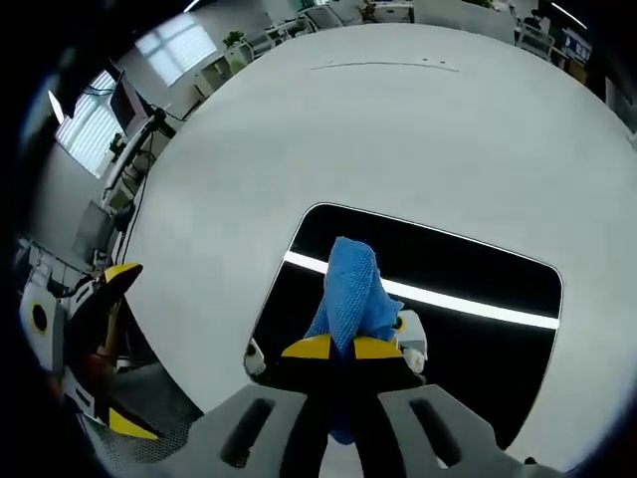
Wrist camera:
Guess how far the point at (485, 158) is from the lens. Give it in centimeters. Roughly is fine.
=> 16
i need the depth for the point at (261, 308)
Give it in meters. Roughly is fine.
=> 0.16
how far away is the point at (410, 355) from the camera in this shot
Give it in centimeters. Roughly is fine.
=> 11
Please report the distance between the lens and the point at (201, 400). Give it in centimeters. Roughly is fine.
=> 14
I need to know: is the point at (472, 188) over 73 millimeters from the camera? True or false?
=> true
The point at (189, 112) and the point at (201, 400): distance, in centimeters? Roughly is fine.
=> 448
